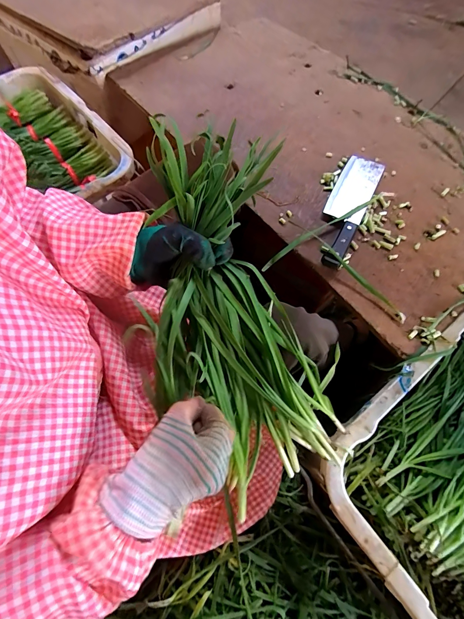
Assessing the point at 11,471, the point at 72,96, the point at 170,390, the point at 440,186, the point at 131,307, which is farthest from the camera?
the point at 72,96

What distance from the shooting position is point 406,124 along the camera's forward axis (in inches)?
25.81

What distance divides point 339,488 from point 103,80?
953 mm

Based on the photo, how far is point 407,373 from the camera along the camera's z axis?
0.43 m

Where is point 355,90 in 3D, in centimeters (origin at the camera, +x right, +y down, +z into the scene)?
(28.9, -51.3, 68.8)

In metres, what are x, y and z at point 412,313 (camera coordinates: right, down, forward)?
(0.288, 0.007, 0.469)

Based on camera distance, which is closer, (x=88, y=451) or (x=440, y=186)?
(x=88, y=451)

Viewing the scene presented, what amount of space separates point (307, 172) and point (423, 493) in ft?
1.89

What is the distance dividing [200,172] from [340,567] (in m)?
0.67

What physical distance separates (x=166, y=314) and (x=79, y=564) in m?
0.22

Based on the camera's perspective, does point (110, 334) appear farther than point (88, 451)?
Yes

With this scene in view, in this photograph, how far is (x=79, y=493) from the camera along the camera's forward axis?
232mm

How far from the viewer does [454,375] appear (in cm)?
51.7

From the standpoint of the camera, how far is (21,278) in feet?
0.88

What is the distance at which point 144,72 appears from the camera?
69.2cm

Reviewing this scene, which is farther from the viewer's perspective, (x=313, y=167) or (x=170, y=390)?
(x=313, y=167)

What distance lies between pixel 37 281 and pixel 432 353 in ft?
1.72

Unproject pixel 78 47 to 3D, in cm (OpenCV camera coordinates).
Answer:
(-34.1, -58.1, 65.0)

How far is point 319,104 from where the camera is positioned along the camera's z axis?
654 millimetres

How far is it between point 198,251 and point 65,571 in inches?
11.34

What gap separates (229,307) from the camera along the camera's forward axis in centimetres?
32.3

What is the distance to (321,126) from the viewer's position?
62.4 centimetres

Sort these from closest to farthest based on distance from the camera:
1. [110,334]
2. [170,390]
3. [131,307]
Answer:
[170,390] < [110,334] < [131,307]
